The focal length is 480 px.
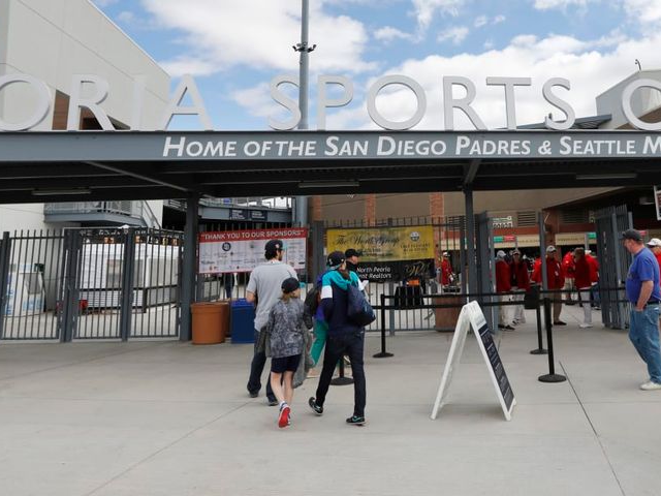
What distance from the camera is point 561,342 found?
8.07 meters

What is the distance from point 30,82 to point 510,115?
7.75 meters

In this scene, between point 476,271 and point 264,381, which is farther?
point 476,271

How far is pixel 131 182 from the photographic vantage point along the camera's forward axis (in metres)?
11.2

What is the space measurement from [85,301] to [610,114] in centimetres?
2610

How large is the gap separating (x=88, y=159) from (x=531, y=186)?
28.0ft

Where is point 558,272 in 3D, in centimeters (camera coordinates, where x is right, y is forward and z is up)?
(553, 1083, -59)

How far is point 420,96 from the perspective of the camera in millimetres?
7843

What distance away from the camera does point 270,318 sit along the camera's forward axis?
492 centimetres

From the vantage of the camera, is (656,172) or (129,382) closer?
(129,382)

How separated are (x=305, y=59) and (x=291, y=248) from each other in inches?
458

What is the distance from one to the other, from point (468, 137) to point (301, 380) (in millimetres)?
4698

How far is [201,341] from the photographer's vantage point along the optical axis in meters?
10.2

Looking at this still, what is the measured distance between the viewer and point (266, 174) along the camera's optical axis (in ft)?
34.2

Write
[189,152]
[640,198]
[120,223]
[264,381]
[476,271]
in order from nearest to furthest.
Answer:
[264,381], [189,152], [476,271], [640,198], [120,223]

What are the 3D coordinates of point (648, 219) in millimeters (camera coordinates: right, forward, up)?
(16736, 22616, 1514)

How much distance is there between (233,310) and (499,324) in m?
5.60

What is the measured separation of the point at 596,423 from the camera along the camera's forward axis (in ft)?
12.6

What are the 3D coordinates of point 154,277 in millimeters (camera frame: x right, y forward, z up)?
(-6528, 20455, -1138)

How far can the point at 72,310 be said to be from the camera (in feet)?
38.0

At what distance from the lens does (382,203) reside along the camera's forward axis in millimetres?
29699

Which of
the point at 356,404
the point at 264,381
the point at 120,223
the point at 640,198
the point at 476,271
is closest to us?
the point at 356,404

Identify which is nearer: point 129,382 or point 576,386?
point 576,386
